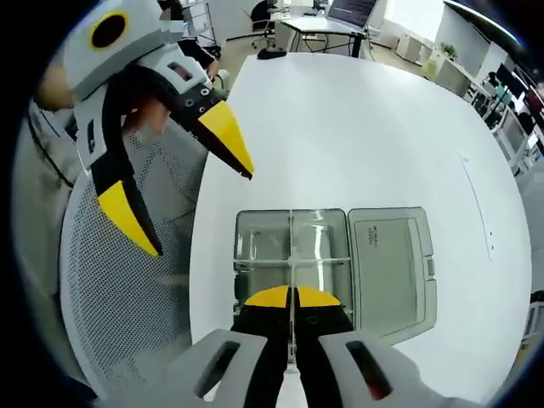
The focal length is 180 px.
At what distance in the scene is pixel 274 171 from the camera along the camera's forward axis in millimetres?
261

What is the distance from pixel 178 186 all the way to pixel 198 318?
0.20 m

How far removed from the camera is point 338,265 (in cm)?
19.3

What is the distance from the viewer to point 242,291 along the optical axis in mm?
169

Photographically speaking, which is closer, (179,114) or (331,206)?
(179,114)

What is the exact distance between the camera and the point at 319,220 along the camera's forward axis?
204 mm

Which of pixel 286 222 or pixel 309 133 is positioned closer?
pixel 286 222

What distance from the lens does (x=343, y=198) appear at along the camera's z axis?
9.50 inches

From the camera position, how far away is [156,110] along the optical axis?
0.321 feet

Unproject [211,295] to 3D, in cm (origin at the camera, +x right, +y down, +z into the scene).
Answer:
(-9.4, 11.3, 19.5)

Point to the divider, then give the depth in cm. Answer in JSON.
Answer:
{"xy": [292, 255], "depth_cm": 21.0}

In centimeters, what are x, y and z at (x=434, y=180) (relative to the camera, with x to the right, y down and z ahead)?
(28.5, -4.9, 25.2)

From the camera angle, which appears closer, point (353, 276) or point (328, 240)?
point (353, 276)

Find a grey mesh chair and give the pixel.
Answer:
[127, 297]

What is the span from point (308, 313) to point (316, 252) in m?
0.14

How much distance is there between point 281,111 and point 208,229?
0.834ft

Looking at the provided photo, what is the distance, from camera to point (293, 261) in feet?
0.68

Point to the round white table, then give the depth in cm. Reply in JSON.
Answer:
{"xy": [340, 127], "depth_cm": 29.6}

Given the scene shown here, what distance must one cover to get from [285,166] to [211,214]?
129mm

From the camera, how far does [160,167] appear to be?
0.21 metres
